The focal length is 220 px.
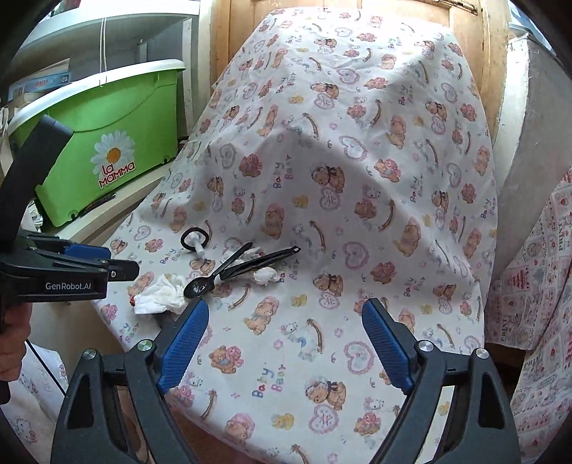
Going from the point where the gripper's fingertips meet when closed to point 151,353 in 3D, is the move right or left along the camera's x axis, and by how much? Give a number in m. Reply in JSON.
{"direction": "left", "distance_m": 0.051}

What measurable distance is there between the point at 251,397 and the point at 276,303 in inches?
4.11

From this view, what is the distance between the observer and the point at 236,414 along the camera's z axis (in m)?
0.14

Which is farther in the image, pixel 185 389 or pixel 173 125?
pixel 173 125

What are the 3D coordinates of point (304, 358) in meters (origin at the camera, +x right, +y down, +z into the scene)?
(0.017, 0.112, 0.186)

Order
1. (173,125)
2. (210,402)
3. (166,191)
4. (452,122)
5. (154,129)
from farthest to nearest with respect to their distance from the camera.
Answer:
1. (173,125)
2. (154,129)
3. (166,191)
4. (452,122)
5. (210,402)

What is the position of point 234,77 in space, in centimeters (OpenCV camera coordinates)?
(-9.8, -31.3, 32.6)

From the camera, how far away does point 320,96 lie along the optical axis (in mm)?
222

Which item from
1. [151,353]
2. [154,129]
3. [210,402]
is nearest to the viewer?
[151,353]

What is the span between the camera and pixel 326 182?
8.93 inches

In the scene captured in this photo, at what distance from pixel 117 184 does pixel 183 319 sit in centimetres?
47.4

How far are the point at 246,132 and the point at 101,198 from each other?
36.4 centimetres

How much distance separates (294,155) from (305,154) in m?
0.01

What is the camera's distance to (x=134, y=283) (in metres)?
0.24

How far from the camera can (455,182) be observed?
0.753 ft

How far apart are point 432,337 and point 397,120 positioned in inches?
10.37

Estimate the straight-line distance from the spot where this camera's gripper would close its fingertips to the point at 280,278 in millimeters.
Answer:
122

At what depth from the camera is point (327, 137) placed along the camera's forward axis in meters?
0.21

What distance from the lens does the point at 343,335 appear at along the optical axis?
0.674 feet

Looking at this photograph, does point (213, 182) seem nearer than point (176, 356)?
No

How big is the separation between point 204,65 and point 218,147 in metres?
0.33

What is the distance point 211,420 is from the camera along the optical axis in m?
0.13

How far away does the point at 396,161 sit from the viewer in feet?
0.70

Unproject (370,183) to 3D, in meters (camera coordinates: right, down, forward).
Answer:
(0.085, -0.057, 0.203)

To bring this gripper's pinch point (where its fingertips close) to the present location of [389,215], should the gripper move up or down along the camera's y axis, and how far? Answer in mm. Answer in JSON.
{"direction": "up", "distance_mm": 63}

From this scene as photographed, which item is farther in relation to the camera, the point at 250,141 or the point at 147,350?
the point at 250,141

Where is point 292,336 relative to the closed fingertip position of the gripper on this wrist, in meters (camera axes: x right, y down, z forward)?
(0.005, 0.059, 0.075)
